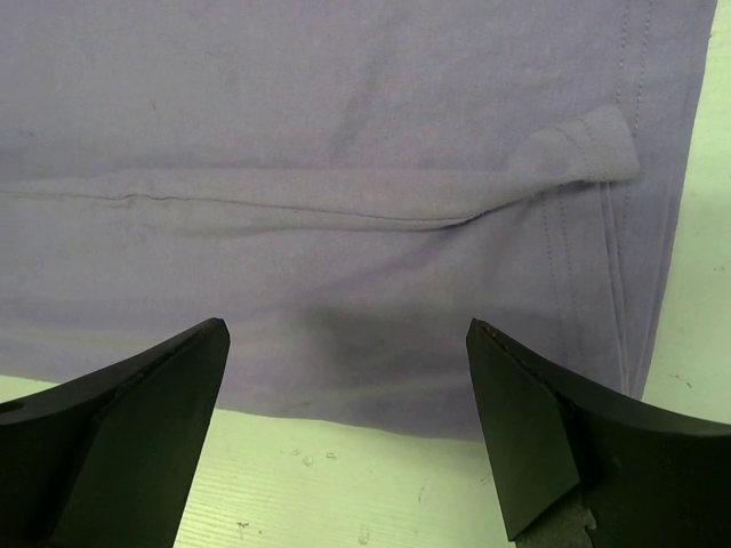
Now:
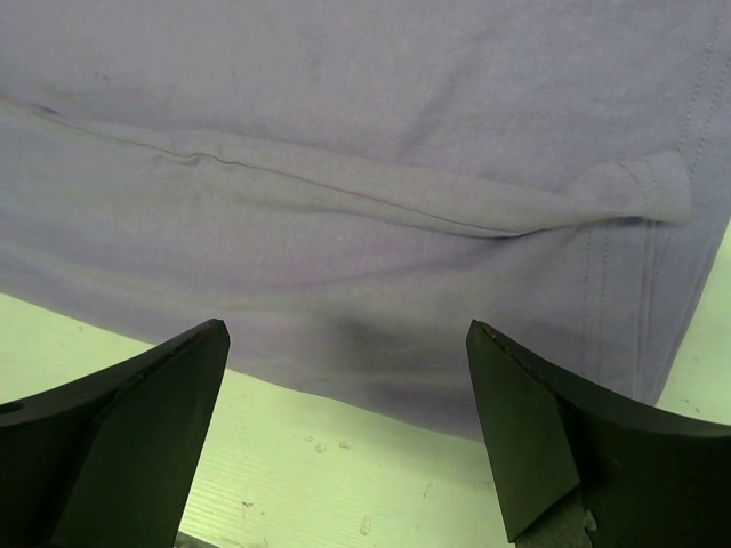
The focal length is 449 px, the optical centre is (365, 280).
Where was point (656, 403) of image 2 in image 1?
[646, 377]
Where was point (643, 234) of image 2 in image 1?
[598, 197]
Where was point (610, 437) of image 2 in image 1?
on the gripper
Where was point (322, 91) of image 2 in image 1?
[243, 108]
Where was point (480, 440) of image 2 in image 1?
[475, 440]
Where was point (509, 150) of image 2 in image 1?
[443, 133]
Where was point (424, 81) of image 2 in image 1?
[343, 78]
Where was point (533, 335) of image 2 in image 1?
[506, 321]
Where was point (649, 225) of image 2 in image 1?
[602, 186]
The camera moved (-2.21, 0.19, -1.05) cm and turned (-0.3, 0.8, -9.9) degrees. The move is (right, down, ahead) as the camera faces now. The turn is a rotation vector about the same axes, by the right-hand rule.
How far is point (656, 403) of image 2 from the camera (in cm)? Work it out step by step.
In image 1: (646, 377)
Lens distortion: small
With the camera's turn undone = (646, 377) rotated by (0.3, -0.8, 9.9) degrees = (617, 420)
Shift in x = 617 − 656 = -39 px
Pixels from centre = 617 − 365 = 252 px
Depth = (focal length × move right − pixels from centre × move ahead) / shift = (449 × (-2.21) − 252 × (-1.05)) / (-39) = (-992.29 − (-264.6)) / (-39) = -727.69 / (-39) = 18.7 cm
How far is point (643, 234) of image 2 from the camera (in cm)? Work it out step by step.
In image 1: (598, 197)
Lens distortion: small
With the camera's turn undone = (598, 197) rotated by (0.3, -0.8, 9.9) degrees = (601, 236)
Shift in x = 601 − 643 = -42 px
Pixels from centre = 601 − 365 = 236 px
Depth = (focal length × move right − pixels from centre × move ahead) / shift = (449 × (-2.21) − 236 × (-1.05)) / (-42) = (-992.29 − (-247.8)) / (-42) = -744.49 / (-42) = 17.7 cm
